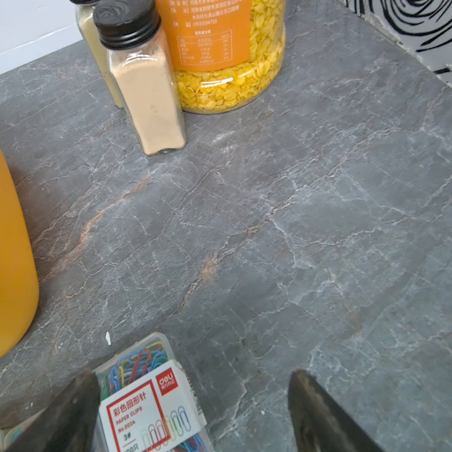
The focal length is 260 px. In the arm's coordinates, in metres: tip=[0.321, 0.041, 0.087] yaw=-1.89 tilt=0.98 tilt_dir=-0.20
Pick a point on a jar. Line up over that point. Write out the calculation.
Jar: pixel (228, 60)
Spot straight below the gripper: (215, 386)
Error right in the picture ~ 0.022 m
Error up in the picture ~ 0.217 m
Picture right, in the arm's axes = (cos(yaw), sin(yaw)) = (cos(-1.89), sin(-1.89)) = (-0.314, -0.949)
Picture up, in the arm's axes = (-sin(yaw), cos(yaw)) = (0.949, -0.314)
Move = error right * picture right + error up * picture up = 0.022 * (-0.314, -0.949) + 0.217 * (0.949, -0.314) = (0.199, -0.089) m
Goal = tip + move = (0.321, 0.041) + (0.199, -0.089) = (0.520, -0.048) m
Distance to move = sqrt(0.199**2 + (-0.089)**2) = 0.218 m
Lined up before moving (within 0.02 m)? 0.218 >= 0.02, so no
